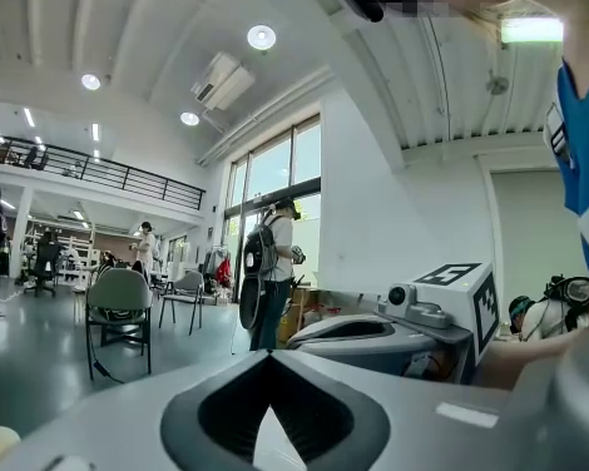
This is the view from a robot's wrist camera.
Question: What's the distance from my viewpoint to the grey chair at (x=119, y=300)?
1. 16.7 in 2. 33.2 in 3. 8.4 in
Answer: 2. 33.2 in

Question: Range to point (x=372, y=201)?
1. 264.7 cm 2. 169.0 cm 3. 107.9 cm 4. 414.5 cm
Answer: 1. 264.7 cm

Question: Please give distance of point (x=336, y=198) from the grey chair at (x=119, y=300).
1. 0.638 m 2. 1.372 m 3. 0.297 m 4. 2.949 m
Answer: 4. 2.949 m

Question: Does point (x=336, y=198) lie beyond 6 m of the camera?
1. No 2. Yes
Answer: 1. No

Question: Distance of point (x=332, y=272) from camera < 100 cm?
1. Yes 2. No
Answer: 2. No

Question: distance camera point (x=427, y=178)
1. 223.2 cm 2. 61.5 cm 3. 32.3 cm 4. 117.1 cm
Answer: 1. 223.2 cm

